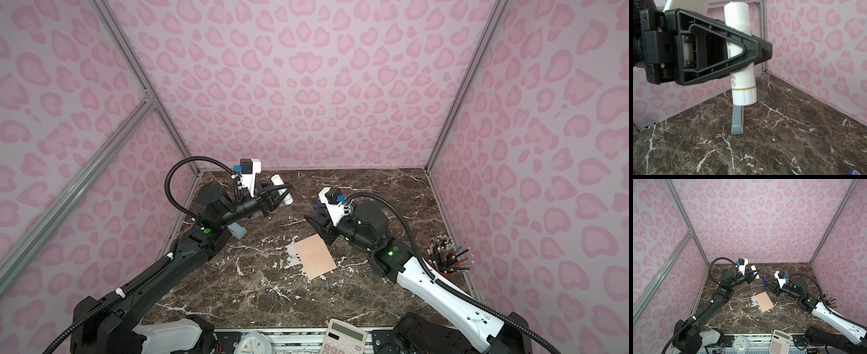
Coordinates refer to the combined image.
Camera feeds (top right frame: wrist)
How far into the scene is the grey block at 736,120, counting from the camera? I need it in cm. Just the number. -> 51.1
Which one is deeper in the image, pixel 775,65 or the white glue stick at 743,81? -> pixel 775,65
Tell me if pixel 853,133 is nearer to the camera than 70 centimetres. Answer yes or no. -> Yes.
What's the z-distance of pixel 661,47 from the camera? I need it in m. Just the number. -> 0.125
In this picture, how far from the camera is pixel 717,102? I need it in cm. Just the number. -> 68.4
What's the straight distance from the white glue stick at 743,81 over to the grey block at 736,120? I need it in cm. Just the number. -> 39.8
